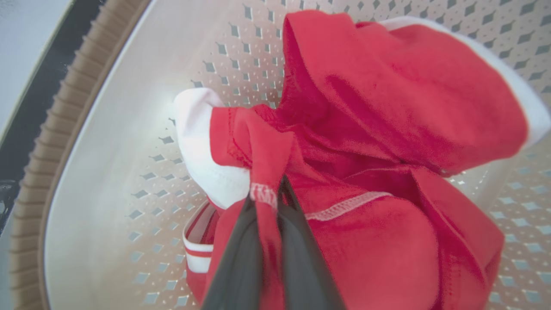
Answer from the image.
measured depth of point 121,143 - 110 millimeters
measured depth of point 80,150 - 96 millimeters
measured depth of point 272,33 - 142 millimeters
measured depth of point 254,25 - 131 millimeters
